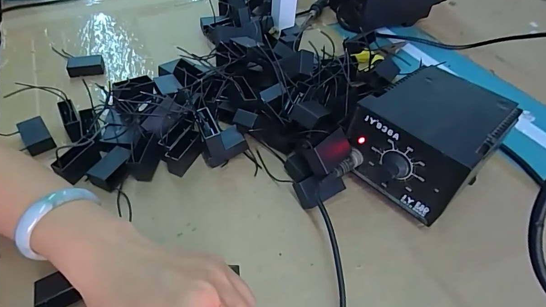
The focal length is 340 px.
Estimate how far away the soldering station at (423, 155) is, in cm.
35.6
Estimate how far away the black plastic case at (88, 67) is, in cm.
50.2
